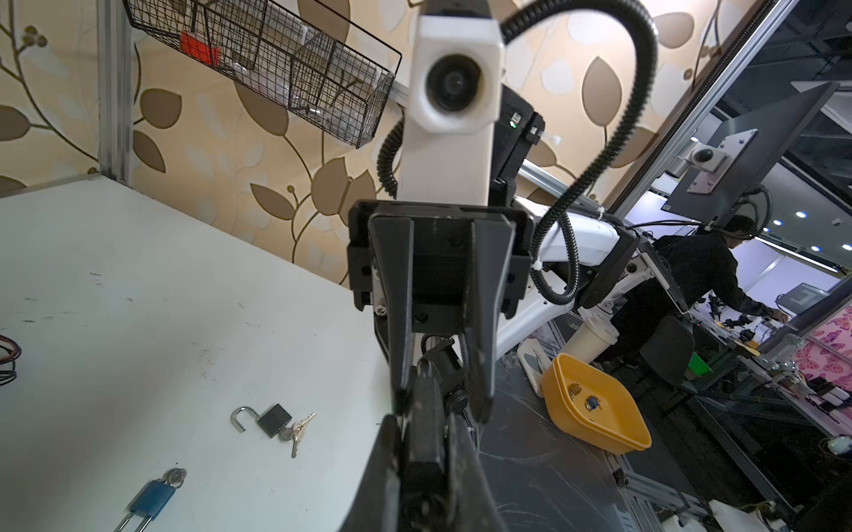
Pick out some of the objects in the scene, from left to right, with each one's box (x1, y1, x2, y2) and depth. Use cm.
1. black padlock: [231, 403, 292, 438]; 40.4 cm
2. metal key: [281, 413, 316, 458]; 40.6 cm
3. yellow plastic basin: [541, 353, 651, 455]; 74.9 cm
4. white bucket: [562, 314, 619, 364]; 78.4 cm
5. black monitor: [662, 82, 839, 225]; 51.6 cm

